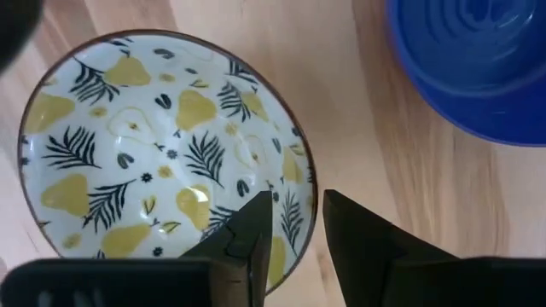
- The blue bowl at 469,42: which way does the cream floral bowl at 162,136 have to move to get there, right or left?
= right
- For moving the cream floral bowl at 162,136 to the blue bowl at 469,42, state the direction in the image: up or down.
= up
- Determine whether a 9 cm forward translation of the gripper moves the fingertips beyond the point level with the cream floral bowl at 162,136.
= Yep
